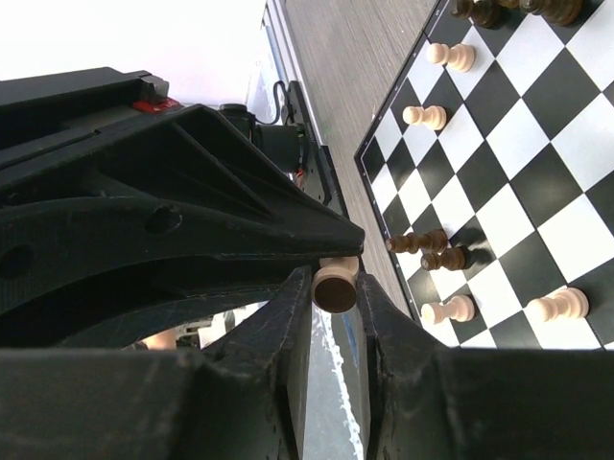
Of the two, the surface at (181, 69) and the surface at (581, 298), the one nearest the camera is the surface at (581, 298).
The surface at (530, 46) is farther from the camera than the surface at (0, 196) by 11.9cm.
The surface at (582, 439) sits 2.8cm from the camera.
